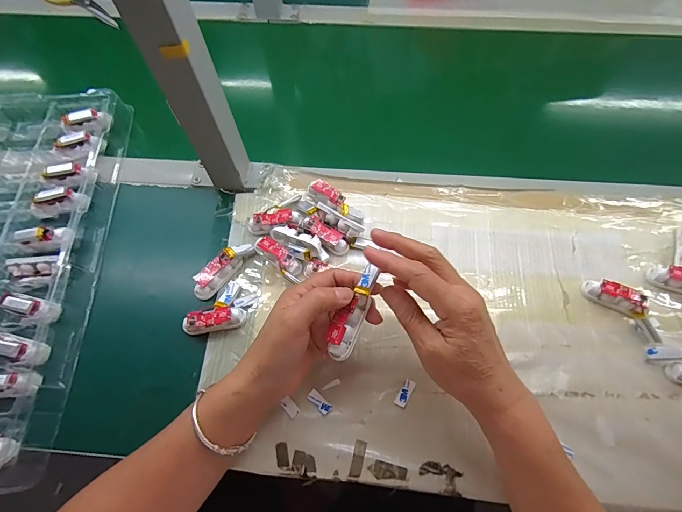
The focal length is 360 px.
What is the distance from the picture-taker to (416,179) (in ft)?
1.50

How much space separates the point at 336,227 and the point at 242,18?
46.3 cm

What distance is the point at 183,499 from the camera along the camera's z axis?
0.932ft

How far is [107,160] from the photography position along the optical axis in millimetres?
469

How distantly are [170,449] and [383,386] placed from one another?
0.19 m

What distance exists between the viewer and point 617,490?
31.1 centimetres

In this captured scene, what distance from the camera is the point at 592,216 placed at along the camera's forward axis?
0.43 metres

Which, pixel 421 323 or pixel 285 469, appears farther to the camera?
pixel 285 469

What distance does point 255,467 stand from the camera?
1.057ft

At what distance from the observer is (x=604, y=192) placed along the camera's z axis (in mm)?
447

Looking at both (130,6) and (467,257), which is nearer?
(130,6)

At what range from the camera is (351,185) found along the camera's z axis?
454mm

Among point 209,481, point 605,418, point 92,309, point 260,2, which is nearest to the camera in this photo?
point 209,481

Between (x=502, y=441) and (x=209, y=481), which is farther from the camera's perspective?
(x=209, y=481)

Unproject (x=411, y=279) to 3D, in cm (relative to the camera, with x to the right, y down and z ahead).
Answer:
(5.3, 1.8, 27.4)

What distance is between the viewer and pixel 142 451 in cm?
29.0

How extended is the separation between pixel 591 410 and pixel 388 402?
0.19 metres

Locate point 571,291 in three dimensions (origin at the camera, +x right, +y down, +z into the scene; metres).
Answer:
(0.247, 0.038, 0.390)

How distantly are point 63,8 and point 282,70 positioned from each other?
38.9 cm

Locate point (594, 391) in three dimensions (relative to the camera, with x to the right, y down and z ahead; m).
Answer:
(0.241, 0.129, 0.346)

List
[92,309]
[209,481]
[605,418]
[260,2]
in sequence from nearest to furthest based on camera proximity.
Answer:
[209,481] → [605,418] → [92,309] → [260,2]

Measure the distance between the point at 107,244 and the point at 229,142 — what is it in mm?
188

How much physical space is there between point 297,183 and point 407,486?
0.34 metres
